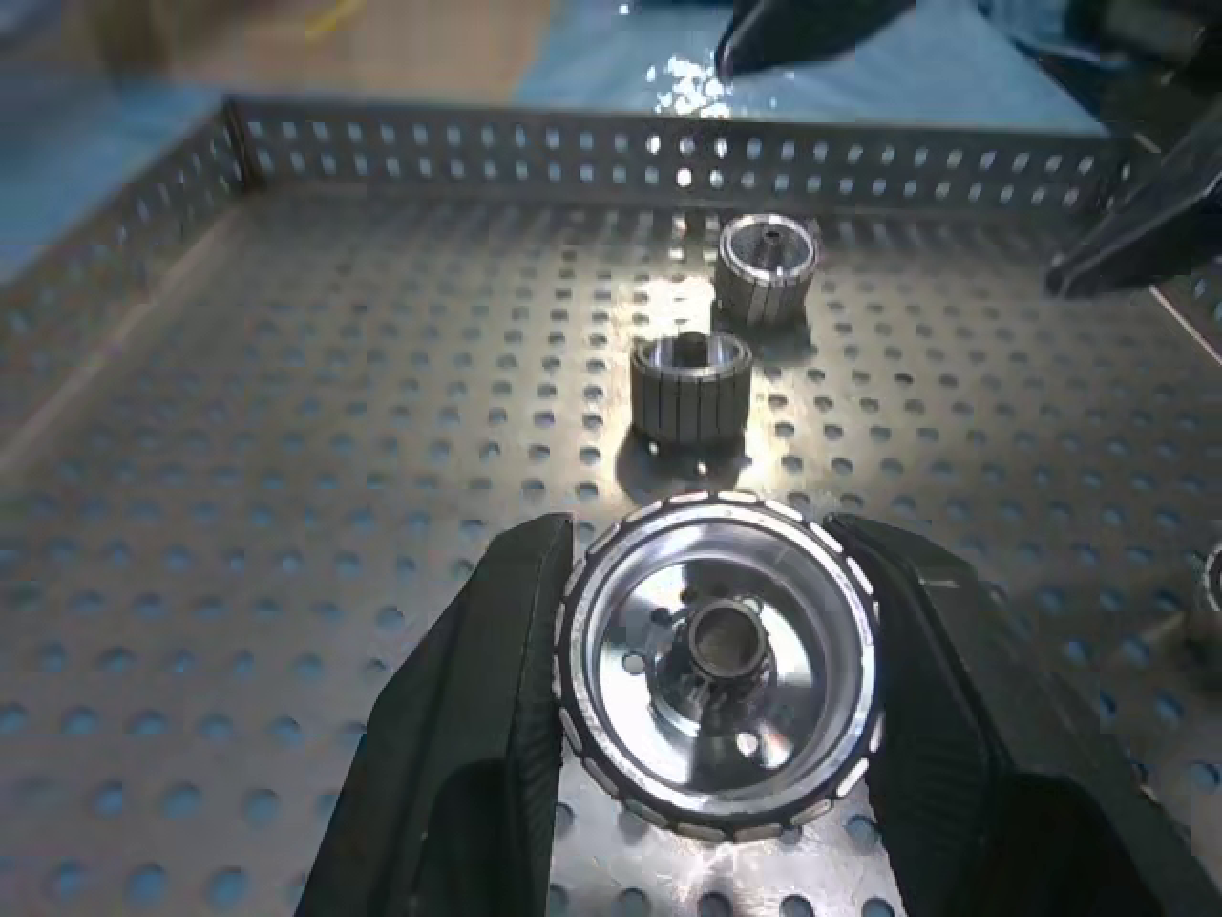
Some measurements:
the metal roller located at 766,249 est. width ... 3cm
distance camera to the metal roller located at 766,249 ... 27cm
